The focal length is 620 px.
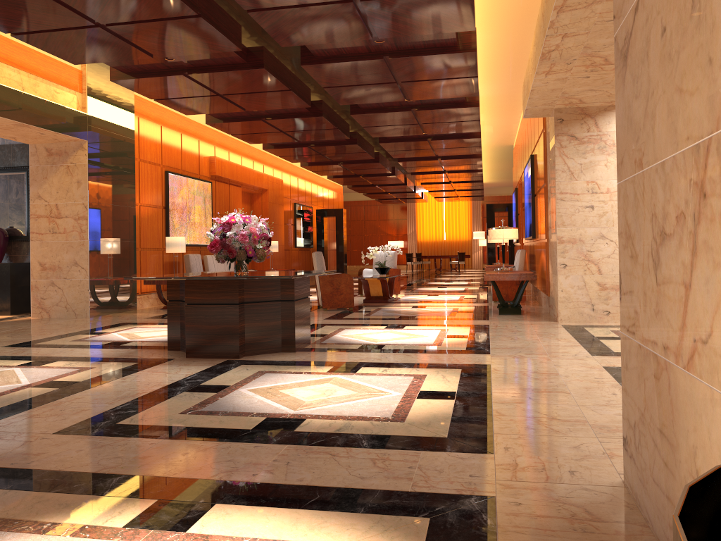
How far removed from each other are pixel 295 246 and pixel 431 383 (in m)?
16.0

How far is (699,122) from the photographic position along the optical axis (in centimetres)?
154

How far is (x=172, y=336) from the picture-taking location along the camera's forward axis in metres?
6.15

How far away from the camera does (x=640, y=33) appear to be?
2.11 m

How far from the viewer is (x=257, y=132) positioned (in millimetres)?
12035

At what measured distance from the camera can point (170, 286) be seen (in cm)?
616

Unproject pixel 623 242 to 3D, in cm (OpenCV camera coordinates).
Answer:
(102, -1, 243)

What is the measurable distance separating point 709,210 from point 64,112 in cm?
941

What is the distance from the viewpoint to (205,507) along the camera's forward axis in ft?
7.57

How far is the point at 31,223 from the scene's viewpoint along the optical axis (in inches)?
387

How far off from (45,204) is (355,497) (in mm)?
9048

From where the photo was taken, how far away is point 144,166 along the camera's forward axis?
1136 centimetres

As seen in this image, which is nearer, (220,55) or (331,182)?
(220,55)

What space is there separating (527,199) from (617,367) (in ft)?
24.6

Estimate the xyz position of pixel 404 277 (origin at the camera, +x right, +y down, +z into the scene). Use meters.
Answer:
(1.63, 1.17, 23.13)

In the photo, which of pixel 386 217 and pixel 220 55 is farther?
pixel 386 217

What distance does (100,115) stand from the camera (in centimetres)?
999

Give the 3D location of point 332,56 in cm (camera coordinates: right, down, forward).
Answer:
(-34, -233, 771)

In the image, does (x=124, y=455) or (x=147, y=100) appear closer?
(x=124, y=455)

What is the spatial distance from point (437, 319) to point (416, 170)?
32.6 ft

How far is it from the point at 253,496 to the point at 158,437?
1016 millimetres

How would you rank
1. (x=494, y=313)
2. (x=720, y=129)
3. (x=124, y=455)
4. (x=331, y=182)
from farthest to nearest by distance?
(x=331, y=182)
(x=494, y=313)
(x=124, y=455)
(x=720, y=129)

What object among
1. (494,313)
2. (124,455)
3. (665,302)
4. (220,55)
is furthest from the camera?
(494,313)
